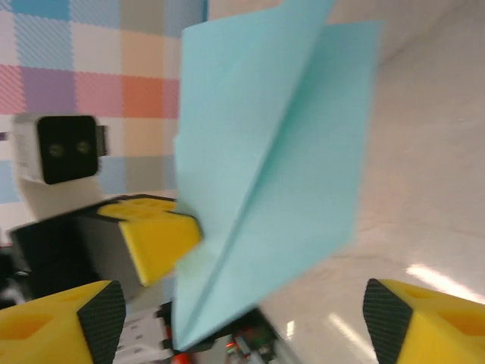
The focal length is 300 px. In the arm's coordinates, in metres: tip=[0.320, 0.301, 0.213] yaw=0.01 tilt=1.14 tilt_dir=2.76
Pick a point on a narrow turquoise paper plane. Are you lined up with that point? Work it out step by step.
Narrow turquoise paper plane: pixel (276, 91)
Where the gripper would land if lowered straight down: right of the picture
Offset right in the picture: about -0.031 m
Offset up in the picture: about 0.070 m
Picture right, in the arm's axes = (cos(yaw), sin(yaw)) = (cos(0.01), sin(0.01)) = (1.000, 0.010)
Picture up, in the arm's axes = (-sin(yaw), cos(yaw)) = (-0.010, 1.000)
Move = offset right * picture right + offset up * picture up = -0.031 * (1.000, 0.010) + 0.070 * (-0.010, 1.000) = (-0.032, 0.070) m
New position = tip + move = (0.320, 0.301) + (-0.032, 0.070) = (0.288, 0.371) m
Distance to move = sqrt((-0.032)^2 + 0.070^2) = 0.077 m
Lined up (within 0.02 m)? 0.077 >= 0.02, so no
